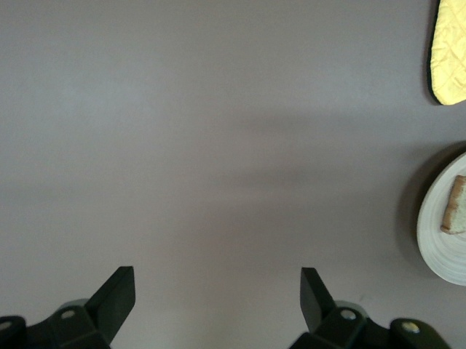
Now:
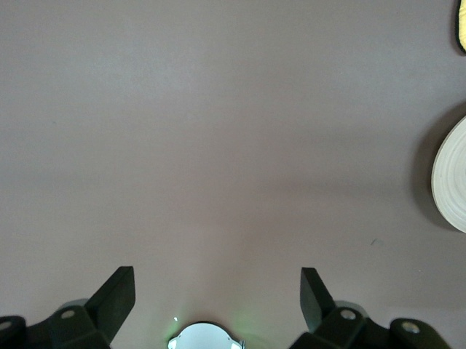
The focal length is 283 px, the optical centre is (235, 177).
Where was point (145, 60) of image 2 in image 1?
[90, 125]
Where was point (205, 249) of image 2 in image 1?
[179, 330]
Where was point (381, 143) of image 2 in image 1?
[363, 198]
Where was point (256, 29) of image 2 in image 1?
[221, 85]
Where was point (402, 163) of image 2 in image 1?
[385, 216]
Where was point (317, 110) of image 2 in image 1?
[295, 169]
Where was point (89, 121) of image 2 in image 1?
[21, 200]
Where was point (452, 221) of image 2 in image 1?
[438, 271]
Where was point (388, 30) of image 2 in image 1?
[363, 82]
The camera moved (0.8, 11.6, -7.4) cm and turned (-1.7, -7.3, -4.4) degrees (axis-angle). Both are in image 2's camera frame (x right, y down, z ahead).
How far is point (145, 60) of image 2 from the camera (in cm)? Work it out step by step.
Same point in image 1: (90, 125)
Lens distortion: small
Corrected for the turn = (90, 125) rotated by (1.7, 7.3, 4.4) degrees = (137, 110)
Disparity in y = 110 − 60 = 50 px
Pixels from centre = 110 − 177 = -67 px
Depth = (focal length × move down − pixels from centre × move ahead) ÷ disparity = (283 × 11.6 − (-67) × (-7.4)) ÷ 50 = (3282.8 − 495.8) ÷ 50 = 2787 ÷ 50 = 55.7 cm
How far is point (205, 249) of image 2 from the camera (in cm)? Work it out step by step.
Same point in image 1: (179, 330)
Lens distortion: small
Corrected for the turn = (179, 330) rotated by (1.7, 7.3, 4.4) degrees = (205, 313)
Disparity in y = 313 − 249 = 64 px
Pixels from centre = 313 − 177 = 136 px
Depth = (focal length × move down − pixels from centre × move ahead) ÷ disparity = (283 × 11.6 − 136 × (-7.4)) ÷ 64 = (3282.8 − (-1006.4)) ÷ 64 = 4289.2 ÷ 64 = 67.0 cm
